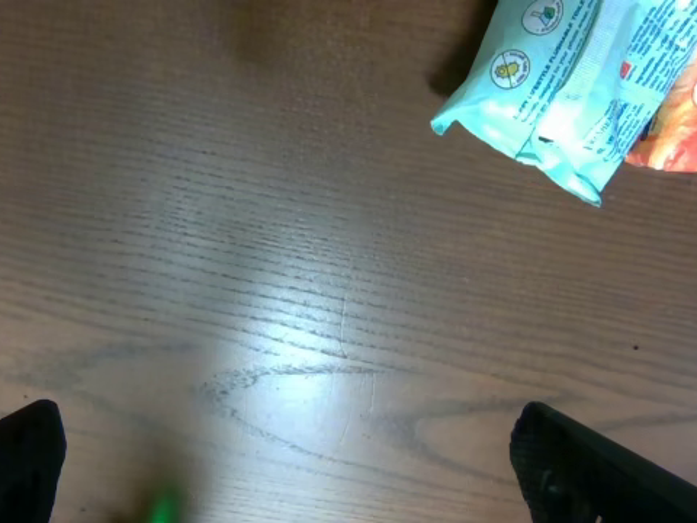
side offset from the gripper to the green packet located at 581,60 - Right by 0.104 m
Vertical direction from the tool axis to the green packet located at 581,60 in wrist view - Up
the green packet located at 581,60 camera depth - 0.162 m
